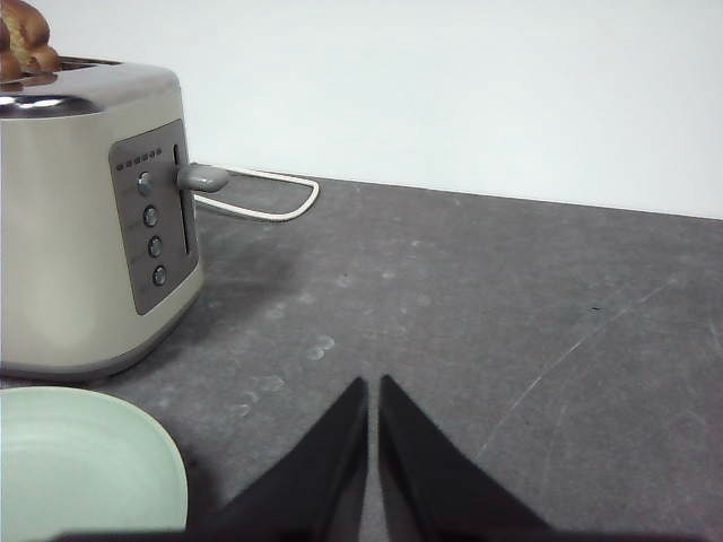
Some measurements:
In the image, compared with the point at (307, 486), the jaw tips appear higher.
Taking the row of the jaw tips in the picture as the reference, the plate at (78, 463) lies below it.
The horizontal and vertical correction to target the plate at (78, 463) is 16 centimetres left and 12 centimetres down.
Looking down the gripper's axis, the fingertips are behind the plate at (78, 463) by 11 centimetres.
